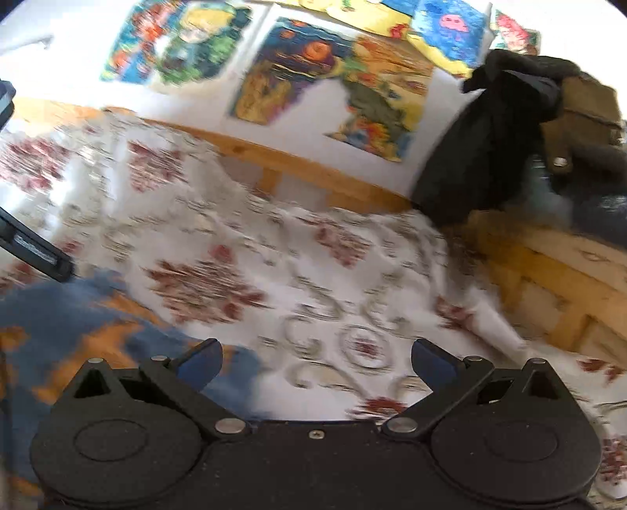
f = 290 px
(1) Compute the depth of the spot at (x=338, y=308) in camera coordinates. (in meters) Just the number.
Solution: 0.396
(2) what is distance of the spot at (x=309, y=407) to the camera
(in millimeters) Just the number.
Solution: 207
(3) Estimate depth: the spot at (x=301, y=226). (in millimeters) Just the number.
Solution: 487
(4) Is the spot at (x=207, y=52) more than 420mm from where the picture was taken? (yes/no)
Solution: yes
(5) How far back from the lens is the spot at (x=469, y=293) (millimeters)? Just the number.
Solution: 406
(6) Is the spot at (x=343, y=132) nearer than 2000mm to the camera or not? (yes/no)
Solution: yes
